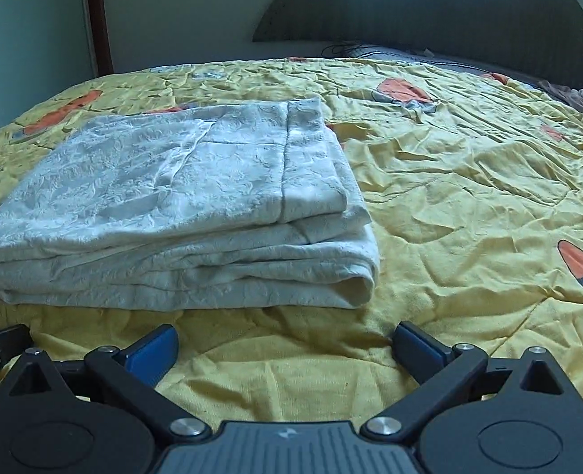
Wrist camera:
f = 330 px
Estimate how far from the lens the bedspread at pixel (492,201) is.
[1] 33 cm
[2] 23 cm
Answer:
[2]
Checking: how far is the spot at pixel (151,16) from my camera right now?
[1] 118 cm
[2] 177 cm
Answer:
[1]
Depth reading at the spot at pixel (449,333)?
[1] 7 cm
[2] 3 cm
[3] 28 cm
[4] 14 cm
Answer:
[4]
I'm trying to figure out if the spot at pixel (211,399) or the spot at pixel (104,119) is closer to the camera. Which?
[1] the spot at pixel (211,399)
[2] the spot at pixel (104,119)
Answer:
[1]
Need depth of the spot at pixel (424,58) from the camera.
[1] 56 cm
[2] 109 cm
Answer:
[2]
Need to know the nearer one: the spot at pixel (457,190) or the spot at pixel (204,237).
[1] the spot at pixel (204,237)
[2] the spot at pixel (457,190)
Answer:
[1]
